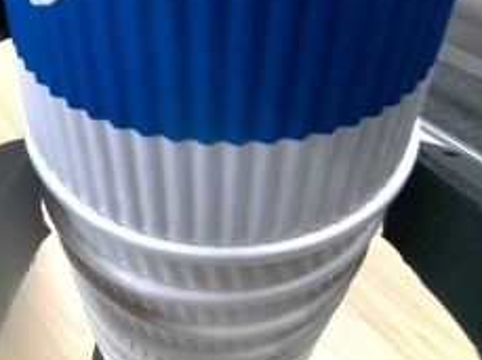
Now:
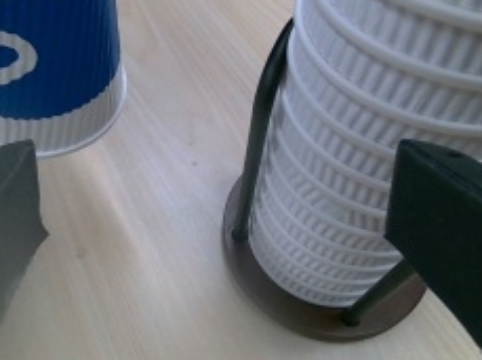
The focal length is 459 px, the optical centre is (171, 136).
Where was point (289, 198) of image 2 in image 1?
out of view
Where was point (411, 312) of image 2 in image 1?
out of view
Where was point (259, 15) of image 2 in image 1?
hidden
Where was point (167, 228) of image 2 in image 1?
out of view
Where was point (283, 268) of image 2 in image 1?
out of view
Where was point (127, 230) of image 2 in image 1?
out of view
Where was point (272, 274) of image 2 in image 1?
out of view
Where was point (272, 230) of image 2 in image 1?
out of view
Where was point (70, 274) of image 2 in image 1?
out of view
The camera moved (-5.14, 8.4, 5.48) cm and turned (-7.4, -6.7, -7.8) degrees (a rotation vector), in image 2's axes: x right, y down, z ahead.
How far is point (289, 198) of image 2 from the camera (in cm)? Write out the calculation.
In image 1: out of view, so can't triangulate
Estimated depth ~ 17.4 cm
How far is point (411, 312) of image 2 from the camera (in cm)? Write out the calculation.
In image 1: out of view, so can't triangulate
Estimated depth ~ 22.5 cm
